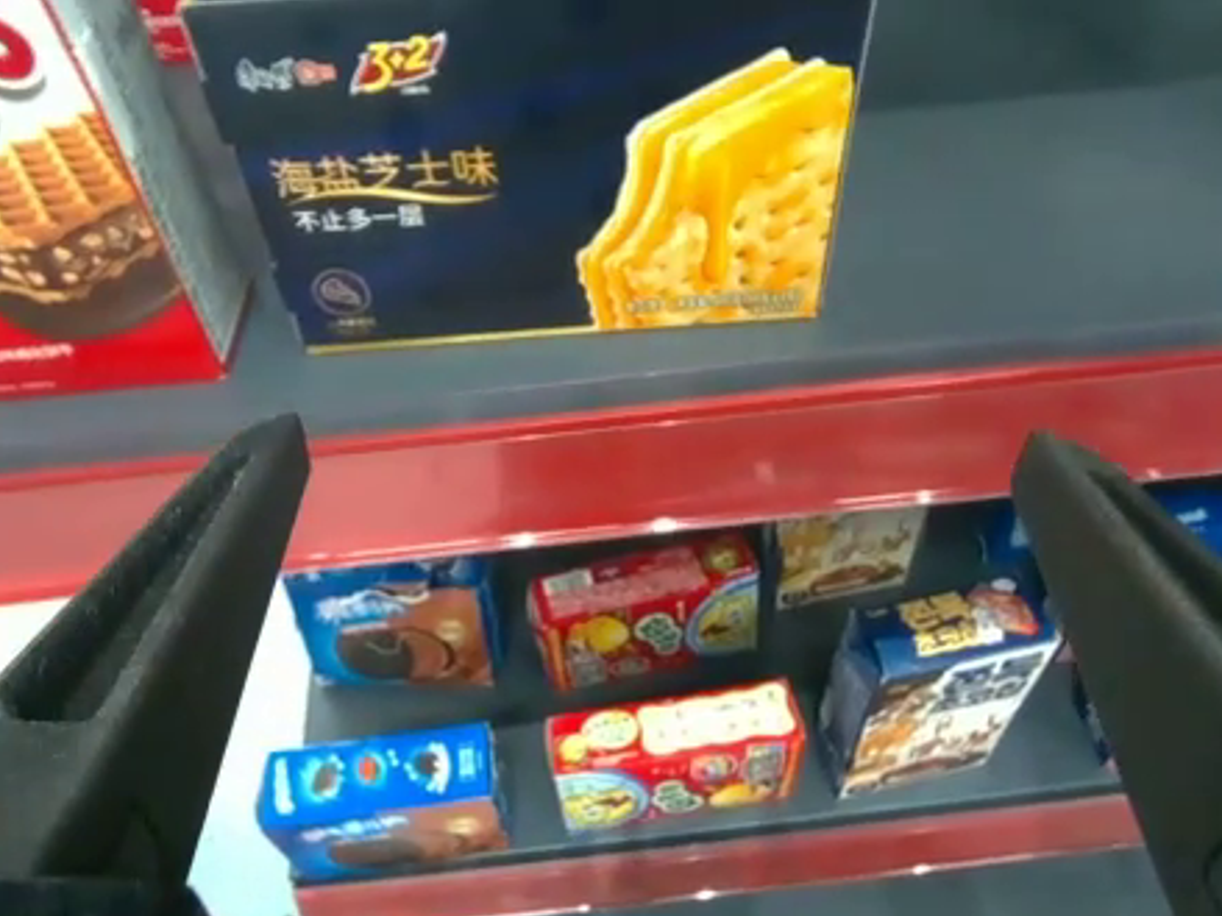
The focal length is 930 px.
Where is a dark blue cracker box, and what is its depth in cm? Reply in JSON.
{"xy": [379, 803], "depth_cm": 52.1}
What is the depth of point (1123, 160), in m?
0.319
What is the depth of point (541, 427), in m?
0.264
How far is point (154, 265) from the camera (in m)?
0.250
